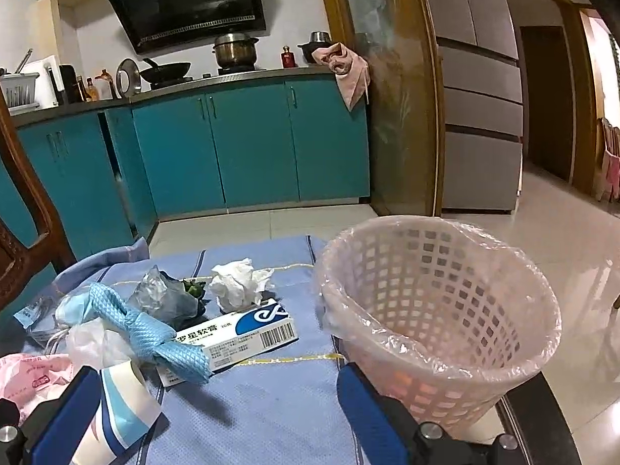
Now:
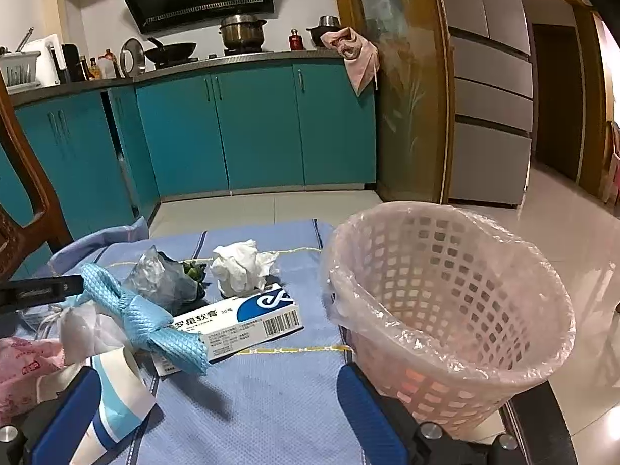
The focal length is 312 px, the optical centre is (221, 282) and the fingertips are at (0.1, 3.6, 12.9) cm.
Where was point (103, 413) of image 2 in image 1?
[113, 421]
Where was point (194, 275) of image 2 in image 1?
[194, 292]
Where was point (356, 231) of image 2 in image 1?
[346, 246]
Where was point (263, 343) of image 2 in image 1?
[261, 354]
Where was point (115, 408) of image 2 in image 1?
[124, 415]
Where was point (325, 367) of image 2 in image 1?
[319, 374]
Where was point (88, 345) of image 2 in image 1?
[96, 359]
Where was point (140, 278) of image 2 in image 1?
[143, 296]
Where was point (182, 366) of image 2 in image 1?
[185, 376]
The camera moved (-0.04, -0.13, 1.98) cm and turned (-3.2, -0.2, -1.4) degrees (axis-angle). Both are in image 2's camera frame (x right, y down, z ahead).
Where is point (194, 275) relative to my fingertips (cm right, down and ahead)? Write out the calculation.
Same point in image 1: (194, 292)
Lens distortion: small
Corrected for the turn = (194, 292) rotated by (3.2, 0.2, 1.4) degrees = (195, 274)
Parallax in x = 195 - 194 = 1 px, too small to triangulate
Estimated depth ~ 33.3 cm
Right of the camera = (x - centre x) * depth / focal length = (194 - 221) * 33.3 / 312 = -2.9 cm
Down from the camera = (y - centre y) * depth / focal length = (275 - 282) * 33.3 / 312 = -0.7 cm
From the fingertips = (right, down, depth) - fingertips = (-2.9, -0.7, 33.3) - (0.1, 3.6, 12.9) = (-3.0, -4.3, 20.4) cm
Between the fingers? no
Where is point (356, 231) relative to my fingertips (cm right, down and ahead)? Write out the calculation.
Same point in image 1: (346, 246)
Lens distortion: small
Corrected for the turn = (346, 246) rotated by (3.2, 0.2, 1.4) degrees = (349, 231)
Parallax in x = 349 - 356 = -7 px, too small to triangulate
Estimated depth ~ 30.9 cm
Right of the camera ~ 14.5 cm
Down from the camera ~ -5.5 cm
From the fingertips = (right, down, depth) - fingertips = (14.5, -5.5, 30.9) - (0.1, 3.6, 12.9) = (14.4, -9.1, 18.0) cm
Between the fingers? no
